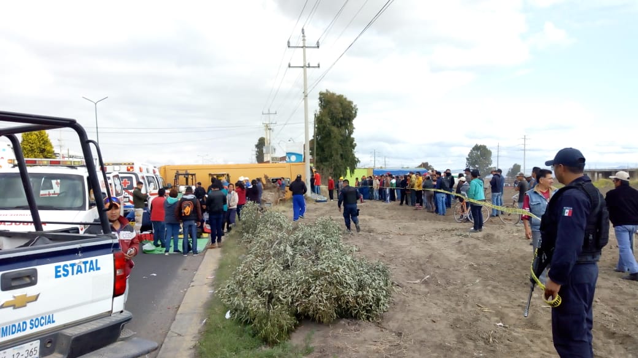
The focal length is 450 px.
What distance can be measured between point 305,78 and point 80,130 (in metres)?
27.5

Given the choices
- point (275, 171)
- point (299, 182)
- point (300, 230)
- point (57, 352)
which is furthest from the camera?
point (275, 171)

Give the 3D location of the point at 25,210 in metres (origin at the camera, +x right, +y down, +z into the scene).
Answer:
(-5.13, 0.55, 7.86)

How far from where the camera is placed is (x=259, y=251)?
7191mm

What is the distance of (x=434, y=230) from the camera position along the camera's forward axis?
44.2ft

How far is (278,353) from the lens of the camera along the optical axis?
4.76m

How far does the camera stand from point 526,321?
216 inches

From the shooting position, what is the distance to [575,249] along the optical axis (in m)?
3.41

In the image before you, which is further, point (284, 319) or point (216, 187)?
point (216, 187)

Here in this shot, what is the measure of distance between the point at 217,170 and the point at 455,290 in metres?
26.6

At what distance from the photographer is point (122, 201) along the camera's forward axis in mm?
13234

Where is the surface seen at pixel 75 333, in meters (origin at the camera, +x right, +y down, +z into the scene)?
(-1.89, 1.20, 3.48)

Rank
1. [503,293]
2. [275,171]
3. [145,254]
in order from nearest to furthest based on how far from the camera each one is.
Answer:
[503,293]
[145,254]
[275,171]

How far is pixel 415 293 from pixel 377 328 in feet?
4.92

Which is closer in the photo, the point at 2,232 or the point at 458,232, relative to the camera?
the point at 2,232

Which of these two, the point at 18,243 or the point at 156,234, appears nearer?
the point at 18,243

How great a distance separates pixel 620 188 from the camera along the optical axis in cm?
767

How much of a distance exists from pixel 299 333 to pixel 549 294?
112 inches

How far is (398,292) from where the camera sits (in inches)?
255

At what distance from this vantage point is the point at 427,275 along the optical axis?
7.54 metres

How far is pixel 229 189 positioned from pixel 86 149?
10760 mm

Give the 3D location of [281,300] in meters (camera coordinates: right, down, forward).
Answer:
(-0.44, 1.46, 5.38)

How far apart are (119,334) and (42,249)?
1092mm
